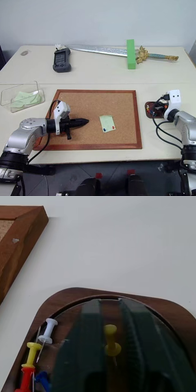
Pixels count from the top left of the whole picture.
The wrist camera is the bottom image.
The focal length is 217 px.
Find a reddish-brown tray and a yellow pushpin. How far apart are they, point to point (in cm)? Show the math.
Reddish-brown tray: at (179, 313), depth ≈ 11.7 cm
Yellow pushpin: at (111, 340), depth ≈ 10.0 cm
Gap in the image plane ≈ 4.0 cm
Depth gap = 11.7 − 10.0 = 1.7 cm
Total distance = √(gap in the image plane² + depth gap²) = √(4.0² + 1.7²) = 4.3 cm
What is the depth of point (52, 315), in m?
0.132
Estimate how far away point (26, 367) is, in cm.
11.3
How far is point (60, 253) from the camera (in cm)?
17.8
